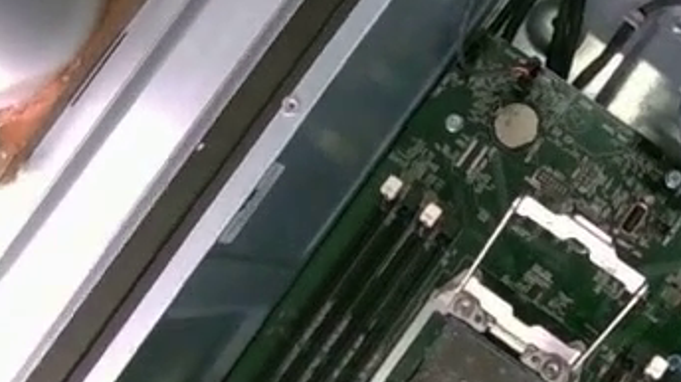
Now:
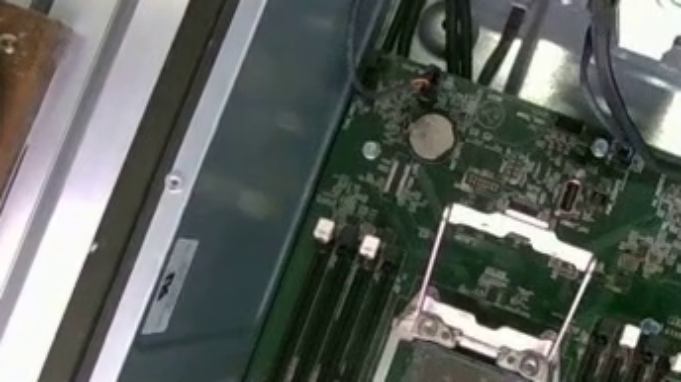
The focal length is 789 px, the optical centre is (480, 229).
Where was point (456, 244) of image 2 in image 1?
[511, 234]
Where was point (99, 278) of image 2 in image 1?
[198, 177]
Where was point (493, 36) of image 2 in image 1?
[598, 45]
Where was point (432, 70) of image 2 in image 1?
[534, 62]
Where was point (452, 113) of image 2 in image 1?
[541, 109]
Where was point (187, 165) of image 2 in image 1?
[306, 92]
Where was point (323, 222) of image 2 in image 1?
[392, 180]
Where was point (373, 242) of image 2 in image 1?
[435, 211]
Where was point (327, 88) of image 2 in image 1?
[429, 52]
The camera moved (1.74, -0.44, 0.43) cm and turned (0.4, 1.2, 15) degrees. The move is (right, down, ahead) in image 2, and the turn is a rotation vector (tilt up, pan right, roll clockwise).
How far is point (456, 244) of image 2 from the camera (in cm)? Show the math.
Match in image 1: (511, 234)
Lens distortion: small
With the camera's turn undone = (511, 234) rotated by (-0.4, -1.2, -15) degrees = (496, 233)
Shift in x = 496 - 456 = 40 px
Pixels from centre = 496 - 480 = 16 px
Depth = (focal length · move right - pixels from centre · move ahead) / shift = (789 · 1.74 - 16 · 0.43) / 40 = (1372.86 - 6.88) / 40 = 1365.98 / 40 = 34.1 cm
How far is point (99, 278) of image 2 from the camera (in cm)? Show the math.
Match in image 1: (198, 177)
Lens distortion: small
With the camera's turn undone = (198, 177) rotated by (-0.4, -1.2, -15) degrees = (176, 260)
Shift in x = 176 - 99 = 77 px
Pixels from centre = 176 - 480 = -304 px
Depth = (focal length · move right - pixels from centre · move ahead) / shift = (789 · 1.74 - (-304) · 0.43) / 77 = (1372.86 - (-130.72)) / 77 = 1503.58 / 77 = 19.5 cm
